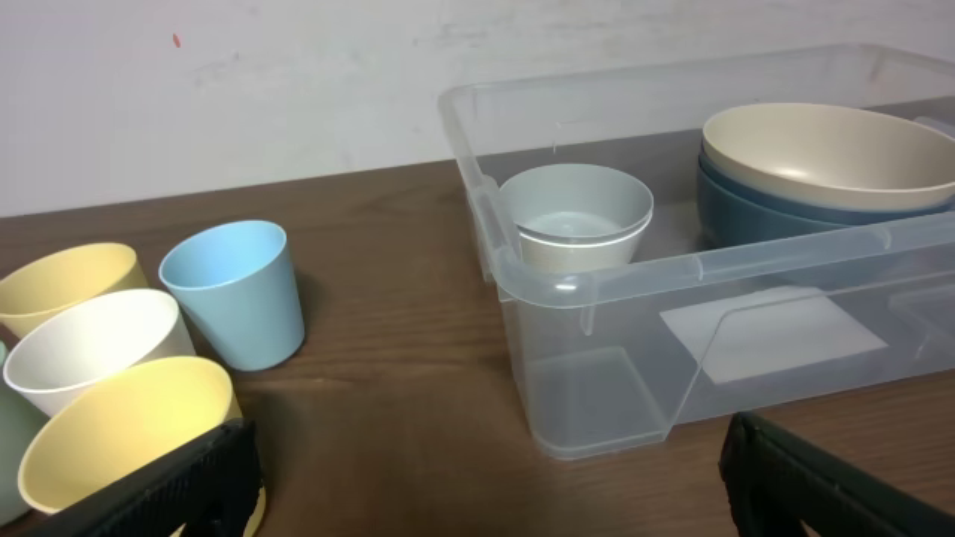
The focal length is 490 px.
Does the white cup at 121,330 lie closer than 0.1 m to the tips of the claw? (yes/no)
no
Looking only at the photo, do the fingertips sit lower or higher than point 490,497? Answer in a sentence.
In the photo, the fingertips appear higher than point 490,497.
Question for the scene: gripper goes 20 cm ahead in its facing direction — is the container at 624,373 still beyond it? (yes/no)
no
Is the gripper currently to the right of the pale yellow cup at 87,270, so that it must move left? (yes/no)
yes
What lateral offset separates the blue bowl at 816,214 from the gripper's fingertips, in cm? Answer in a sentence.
Measured left/right from the fingertips, the blue bowl at 816,214 sits 21.3 cm right.
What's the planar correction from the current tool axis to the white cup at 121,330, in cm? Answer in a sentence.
The in-plane displacement from the gripper axis to the white cup at 121,330 amounts to 21.2 cm left and 8.5 cm down.
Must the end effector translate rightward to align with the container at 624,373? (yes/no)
yes
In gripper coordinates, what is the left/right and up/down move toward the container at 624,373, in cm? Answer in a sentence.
The in-plane displacement from the gripper axis to the container at 624,373 amounts to 6.8 cm right and 7.0 cm down.
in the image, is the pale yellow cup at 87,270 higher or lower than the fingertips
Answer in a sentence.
In the image, the pale yellow cup at 87,270 appears higher than the fingertips.
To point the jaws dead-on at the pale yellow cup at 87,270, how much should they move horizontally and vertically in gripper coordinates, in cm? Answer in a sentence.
The alignment correction needed for the pale yellow cup at 87,270 in the gripper frame is 26.3 cm left and 7.0 cm down.
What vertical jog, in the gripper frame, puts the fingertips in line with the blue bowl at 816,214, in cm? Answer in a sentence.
The TCP, moving up or down in the end effector's frame to center on the blue bowl at 816,214, needs to go 3.0 cm down.
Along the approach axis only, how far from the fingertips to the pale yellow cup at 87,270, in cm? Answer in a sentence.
Ignoring sideways offset, the pale yellow cup at 87,270 is ahead of the fingertips along the approach axis by 21.6 cm.
